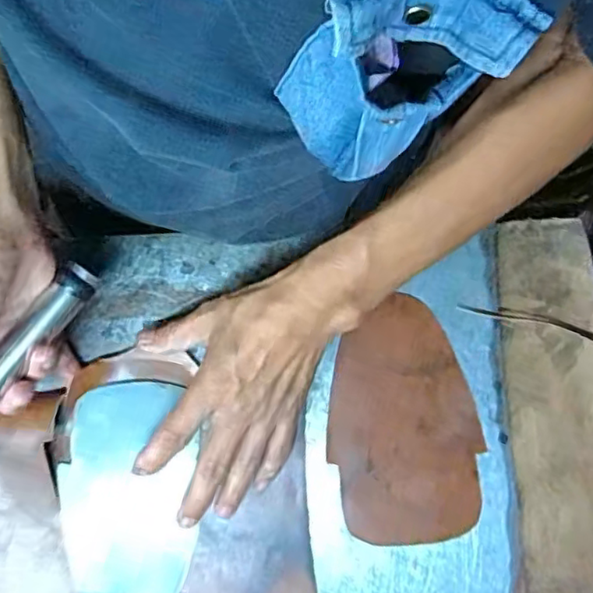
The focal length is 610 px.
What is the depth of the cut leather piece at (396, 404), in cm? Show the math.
Edge pixels: (379, 305), (447, 541)
Physical size ≈ 17.4 cm
Size in the image = √((447 - 379)² + (541 - 305)²) = 246 px
Distance = focal length × physical size / size in the image = 610 × 17.4 / 246 = 43.1 cm
